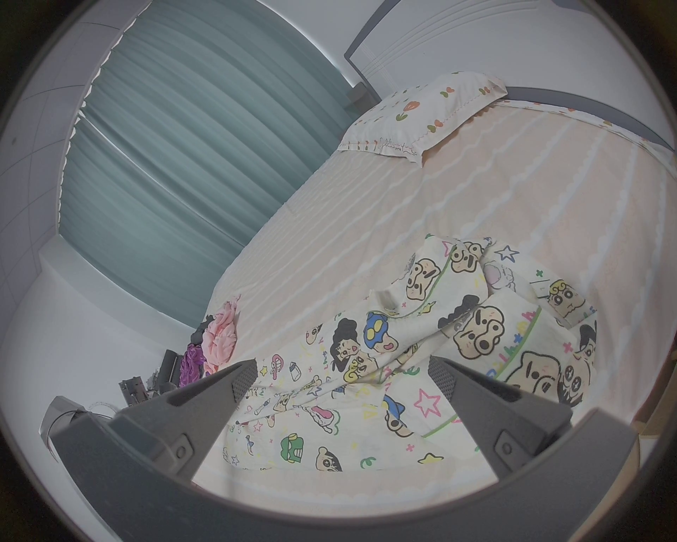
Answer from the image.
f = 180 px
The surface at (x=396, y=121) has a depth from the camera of 38.1 cm.
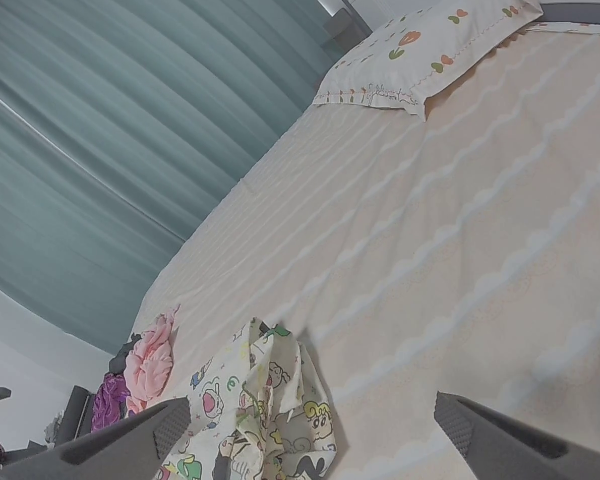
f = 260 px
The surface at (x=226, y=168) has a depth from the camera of 158.0 cm.
